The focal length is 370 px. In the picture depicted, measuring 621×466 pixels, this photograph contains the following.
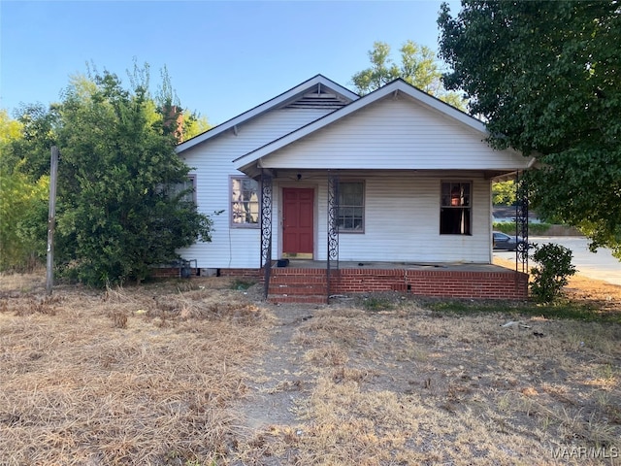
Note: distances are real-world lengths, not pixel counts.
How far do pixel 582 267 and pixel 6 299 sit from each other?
20.9 metres

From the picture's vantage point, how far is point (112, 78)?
404 inches

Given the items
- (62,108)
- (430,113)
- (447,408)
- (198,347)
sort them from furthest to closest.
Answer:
1. (62,108)
2. (430,113)
3. (198,347)
4. (447,408)

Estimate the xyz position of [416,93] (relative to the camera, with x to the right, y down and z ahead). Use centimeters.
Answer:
(239, -313, 834)

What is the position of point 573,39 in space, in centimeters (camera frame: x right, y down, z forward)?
(429, -315, 602)

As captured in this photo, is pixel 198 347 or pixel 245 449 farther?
pixel 198 347

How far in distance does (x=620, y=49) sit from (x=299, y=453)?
688cm

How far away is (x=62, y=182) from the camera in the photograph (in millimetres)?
9836

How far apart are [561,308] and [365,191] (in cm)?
548

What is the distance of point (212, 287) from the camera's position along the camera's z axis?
31.9ft

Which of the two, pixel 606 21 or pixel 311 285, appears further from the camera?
pixel 311 285

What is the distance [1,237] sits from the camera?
11633mm

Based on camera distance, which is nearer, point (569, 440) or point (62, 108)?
point (569, 440)

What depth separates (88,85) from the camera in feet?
62.7

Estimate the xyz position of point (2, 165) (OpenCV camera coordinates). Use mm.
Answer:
(-9327, -2042, 11211)

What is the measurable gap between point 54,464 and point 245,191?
29.0 ft

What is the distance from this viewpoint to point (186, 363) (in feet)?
15.0

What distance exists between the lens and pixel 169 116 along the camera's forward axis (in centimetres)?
1102

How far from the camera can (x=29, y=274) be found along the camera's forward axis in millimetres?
12008

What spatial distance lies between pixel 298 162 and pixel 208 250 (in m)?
4.31

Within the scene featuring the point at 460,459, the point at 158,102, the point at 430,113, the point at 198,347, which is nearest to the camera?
the point at 460,459

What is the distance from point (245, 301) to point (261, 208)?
2742 mm

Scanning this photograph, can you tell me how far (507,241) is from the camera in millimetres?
24906
